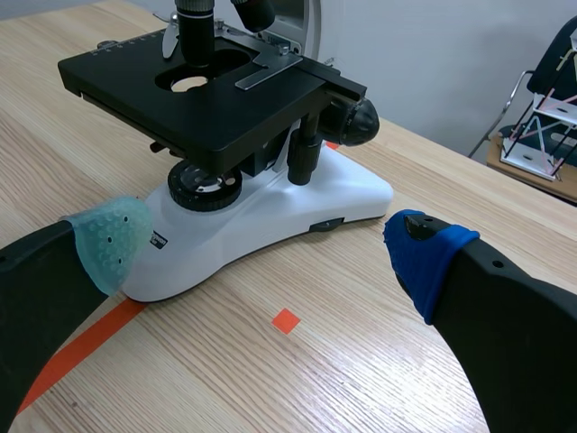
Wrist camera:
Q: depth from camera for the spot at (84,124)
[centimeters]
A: That's 47.5 centimeters.
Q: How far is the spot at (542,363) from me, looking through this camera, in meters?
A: It's 0.066 meters away.
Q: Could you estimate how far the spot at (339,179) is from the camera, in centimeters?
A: I'd estimate 37.8 centimeters.
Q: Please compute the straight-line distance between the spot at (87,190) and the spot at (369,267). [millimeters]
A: I get 324 millimeters.
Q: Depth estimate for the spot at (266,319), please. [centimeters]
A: 32.0 centimeters.
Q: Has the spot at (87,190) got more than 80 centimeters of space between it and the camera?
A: no
